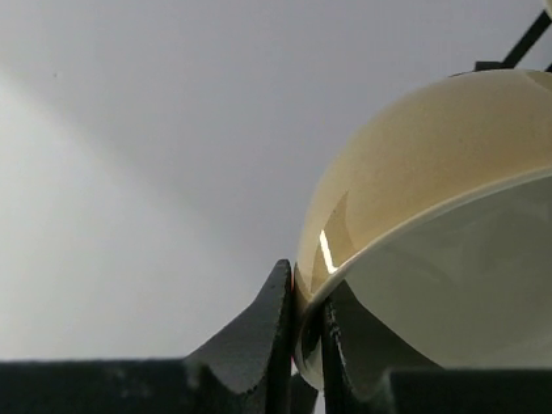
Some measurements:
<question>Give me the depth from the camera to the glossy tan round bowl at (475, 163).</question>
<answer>98 millimetres</answer>
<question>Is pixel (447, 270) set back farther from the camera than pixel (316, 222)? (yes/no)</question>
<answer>Yes</answer>
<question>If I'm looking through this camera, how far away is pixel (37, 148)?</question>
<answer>809 millimetres</answer>
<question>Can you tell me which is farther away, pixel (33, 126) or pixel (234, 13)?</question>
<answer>Pixel (33, 126)</answer>
